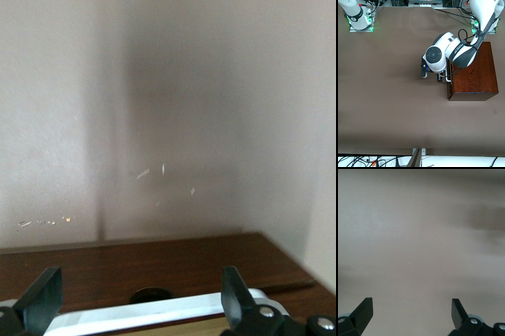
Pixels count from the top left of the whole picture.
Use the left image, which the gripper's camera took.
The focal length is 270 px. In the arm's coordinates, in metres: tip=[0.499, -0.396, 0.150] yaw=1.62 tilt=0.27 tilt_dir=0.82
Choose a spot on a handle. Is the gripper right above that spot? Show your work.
Handle: pixel (143, 314)
Where the gripper would land: (123, 188)
Offset right in the picture ~ 0.001 m
Offset up in the picture ~ -0.038 m
Picture right, in the arm's axes = (cos(yaw), sin(yaw)) = (cos(1.62), sin(1.62)) = (-0.049, 0.999)
Picture up, in the arm's axes = (-sin(yaw), cos(yaw)) = (-0.999, -0.049)
Move = offset right * picture right + offset up * picture up = 0.001 * (-0.049, 0.999) + (-0.038) * (-0.999, -0.049) = (0.038, 0.003) m
Goal = tip + move = (0.499, -0.396) + (0.038, 0.003) = (0.537, -0.393) m
Length of the move = sqrt(0.038**2 + 0.003**2) = 0.038 m
Lined up (within 0.02 m)? 0.038 >= 0.02, so no
